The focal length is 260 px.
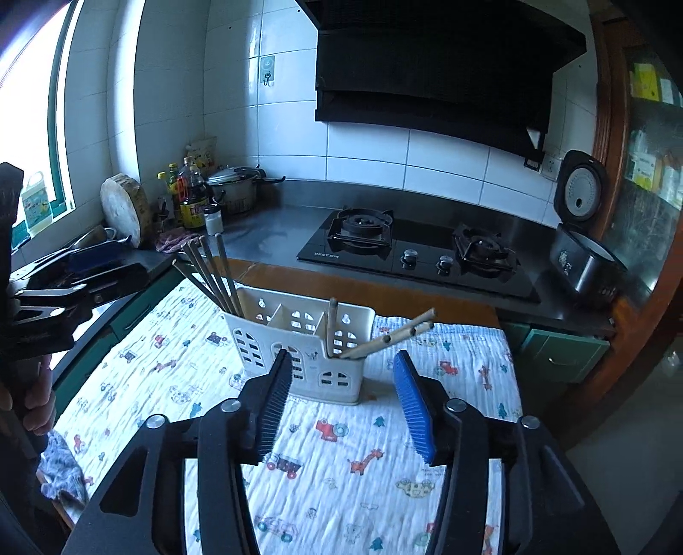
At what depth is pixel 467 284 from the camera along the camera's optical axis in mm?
678

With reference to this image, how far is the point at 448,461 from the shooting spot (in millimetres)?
62

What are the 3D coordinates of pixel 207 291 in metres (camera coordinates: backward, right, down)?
(-0.289, -0.161, 0.001)

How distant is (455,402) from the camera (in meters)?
0.079

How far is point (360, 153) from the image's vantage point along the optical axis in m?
0.960

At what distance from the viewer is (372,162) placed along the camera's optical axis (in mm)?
974

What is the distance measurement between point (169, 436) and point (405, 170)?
108.8 cm

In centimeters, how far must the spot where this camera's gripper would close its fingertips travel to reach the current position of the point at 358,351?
17.1

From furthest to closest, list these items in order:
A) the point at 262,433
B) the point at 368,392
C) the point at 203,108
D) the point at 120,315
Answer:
1. the point at 203,108
2. the point at 120,315
3. the point at 368,392
4. the point at 262,433

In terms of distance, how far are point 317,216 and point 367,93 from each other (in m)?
0.534

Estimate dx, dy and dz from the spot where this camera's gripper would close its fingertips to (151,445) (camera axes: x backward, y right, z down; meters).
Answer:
(0.076, -0.058, 0.010)

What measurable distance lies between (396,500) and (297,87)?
127.0cm

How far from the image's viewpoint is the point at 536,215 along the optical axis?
0.879 metres

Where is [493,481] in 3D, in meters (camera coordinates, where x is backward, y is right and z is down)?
(-0.245, 0.212, 0.264)

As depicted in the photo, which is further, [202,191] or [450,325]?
[202,191]

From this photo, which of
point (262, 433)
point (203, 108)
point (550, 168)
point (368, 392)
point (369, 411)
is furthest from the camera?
point (203, 108)

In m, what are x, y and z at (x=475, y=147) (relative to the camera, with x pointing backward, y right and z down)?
(-0.815, 0.527, -0.560)

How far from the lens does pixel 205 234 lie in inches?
34.00

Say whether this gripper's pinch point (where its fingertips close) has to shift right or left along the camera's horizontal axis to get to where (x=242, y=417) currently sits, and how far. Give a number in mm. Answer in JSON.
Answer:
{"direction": "left", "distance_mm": 33}

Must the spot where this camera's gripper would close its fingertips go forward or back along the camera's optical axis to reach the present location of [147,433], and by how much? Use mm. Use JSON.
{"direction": "back", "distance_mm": 72}

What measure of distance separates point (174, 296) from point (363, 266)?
0.507 metres

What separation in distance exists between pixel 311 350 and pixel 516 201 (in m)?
1.064

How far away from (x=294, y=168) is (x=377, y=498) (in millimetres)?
1164

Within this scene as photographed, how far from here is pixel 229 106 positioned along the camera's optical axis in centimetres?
92.3

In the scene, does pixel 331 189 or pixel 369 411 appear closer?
pixel 369 411

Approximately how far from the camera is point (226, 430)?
0.066 meters

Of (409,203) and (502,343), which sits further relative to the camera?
(409,203)
